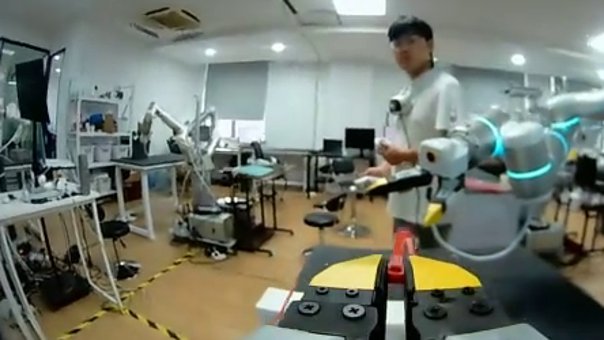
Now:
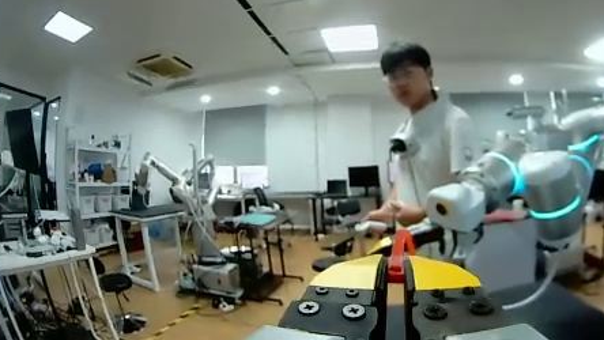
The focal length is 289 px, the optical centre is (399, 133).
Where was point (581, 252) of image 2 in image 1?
[562, 235]
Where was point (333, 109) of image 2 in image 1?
[336, 70]
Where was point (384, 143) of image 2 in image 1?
[382, 106]
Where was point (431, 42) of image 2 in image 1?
[436, 16]
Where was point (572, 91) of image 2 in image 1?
[572, 79]
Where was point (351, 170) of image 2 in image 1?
[348, 131]
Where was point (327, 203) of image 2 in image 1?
[321, 161]
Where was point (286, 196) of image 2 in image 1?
[282, 152]
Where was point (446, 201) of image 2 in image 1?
[435, 150]
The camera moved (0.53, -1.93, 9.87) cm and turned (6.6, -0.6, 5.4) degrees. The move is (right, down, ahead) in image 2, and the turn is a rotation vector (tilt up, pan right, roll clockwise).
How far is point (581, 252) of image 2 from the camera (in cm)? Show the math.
In image 1: (562, 235)
Lens distortion: too large to triangulate
Depth ≈ 205.0 cm
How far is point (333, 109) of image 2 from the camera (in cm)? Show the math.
In image 1: (336, 70)
Lens distortion: small
Corrected for the turn = (336, 70) rotated by (-6.6, 0.6, -5.4) degrees = (336, 110)
Parallax in x = 336 - 333 = 3 px, too small to triangulate
Depth ≈ 518.6 cm
